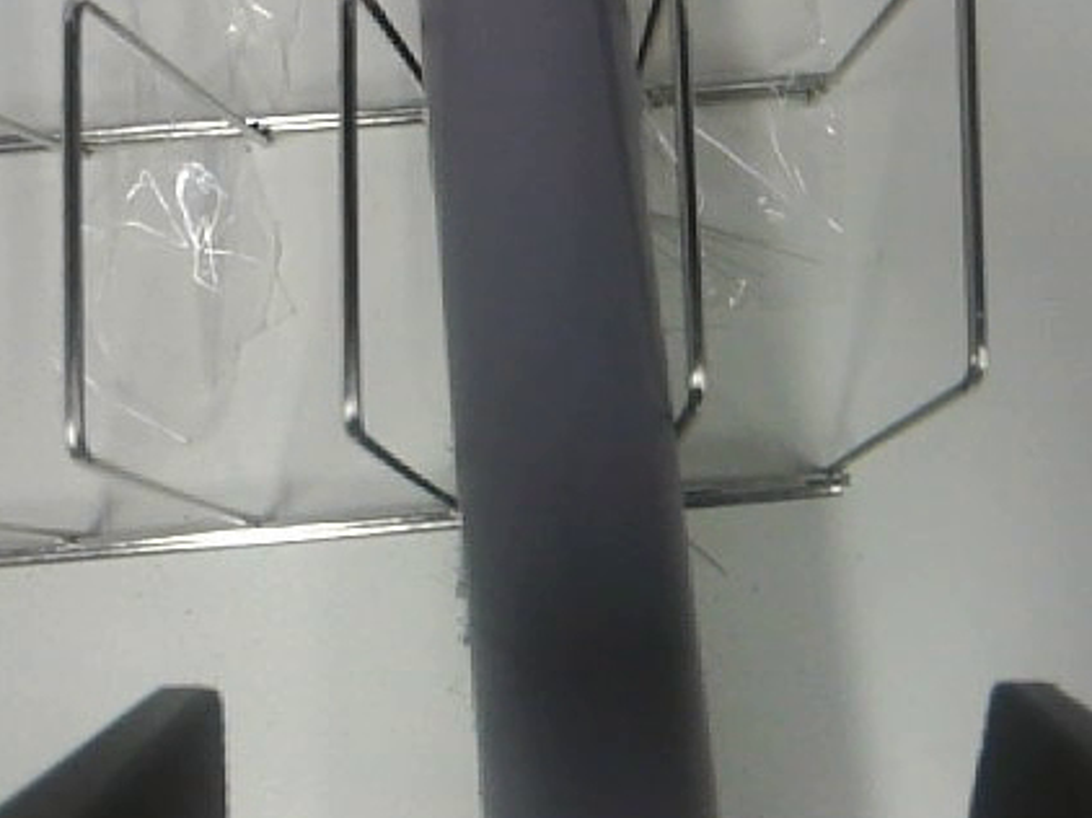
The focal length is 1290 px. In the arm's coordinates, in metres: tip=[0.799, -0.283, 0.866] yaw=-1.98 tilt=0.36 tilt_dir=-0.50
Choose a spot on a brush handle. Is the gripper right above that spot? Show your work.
Brush handle: pixel (560, 511)
Going straight down, the gripper lands at: (582, 697)
Offset right in the picture ≈ -0.003 m
Offset up in the picture ≈ 0.022 m
Picture right, in the arm's axes = (cos(yaw), sin(yaw)) = (cos(-1.98), sin(-1.98)) = (-0.398, -0.917)
Picture up, in the arm's axes = (-sin(yaw), cos(yaw)) = (0.917, -0.398)
Move = offset right * picture right + offset up * picture up = -0.003 * (-0.398, -0.917) + 0.022 * (0.917, -0.398) = (0.021, -0.006) m
Goal = tip + move = (0.799, -0.283) + (0.021, -0.006) = (0.820, -0.289) m
Distance to move = sqrt(0.021^2 + (-0.006)^2) = 0.022 m
Lined up (within 0.02 m)? 0.022 >= 0.02, so no
